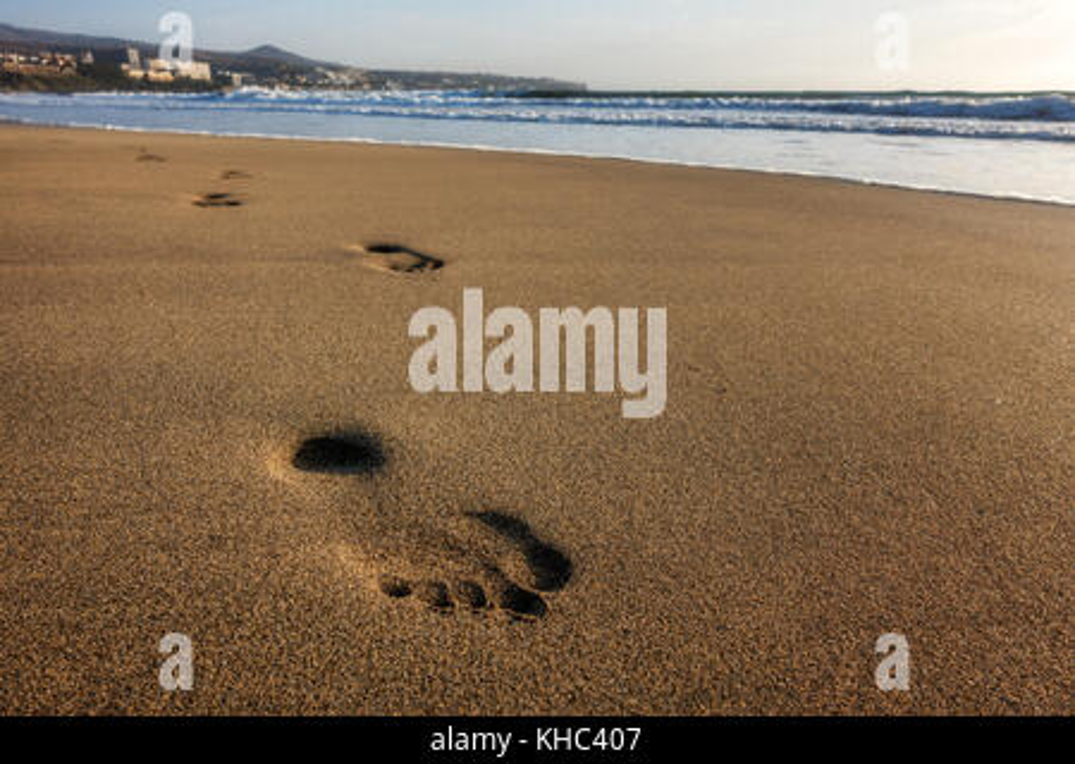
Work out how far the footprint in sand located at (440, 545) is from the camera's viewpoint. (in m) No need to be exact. around 0.43 m
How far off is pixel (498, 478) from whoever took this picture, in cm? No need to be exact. around 49 cm
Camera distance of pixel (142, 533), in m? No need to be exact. around 0.42 m
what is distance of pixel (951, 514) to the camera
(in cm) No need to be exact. around 47 cm
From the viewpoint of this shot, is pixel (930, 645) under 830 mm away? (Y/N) Y
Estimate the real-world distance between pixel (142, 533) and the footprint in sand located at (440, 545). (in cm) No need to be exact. around 15 cm
